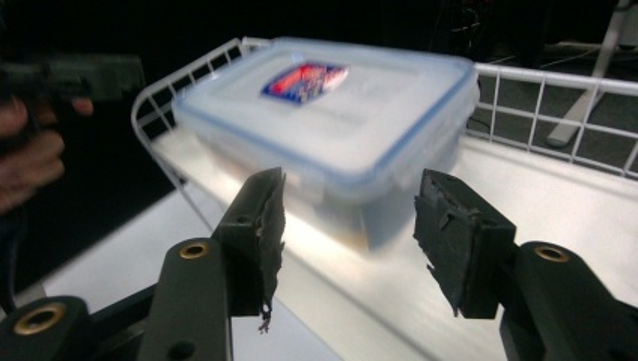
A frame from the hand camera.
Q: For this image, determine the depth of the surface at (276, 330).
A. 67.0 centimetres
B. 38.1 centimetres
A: B. 38.1 centimetres
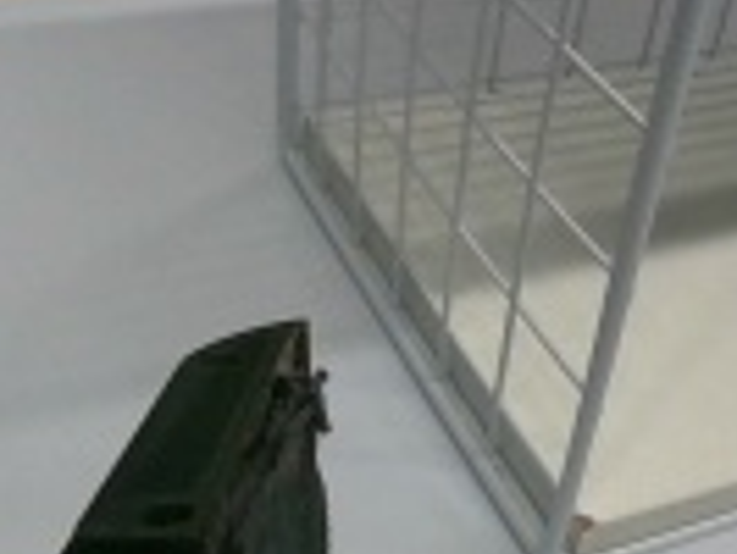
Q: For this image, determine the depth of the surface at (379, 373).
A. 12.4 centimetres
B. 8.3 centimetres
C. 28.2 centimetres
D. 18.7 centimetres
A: C. 28.2 centimetres
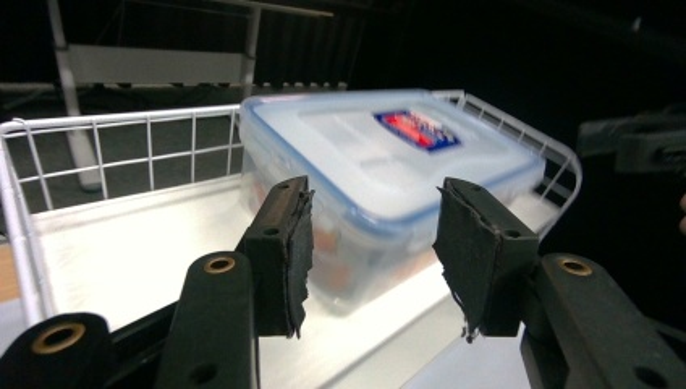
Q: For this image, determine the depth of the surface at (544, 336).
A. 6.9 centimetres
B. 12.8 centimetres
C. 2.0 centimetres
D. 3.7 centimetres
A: A. 6.9 centimetres
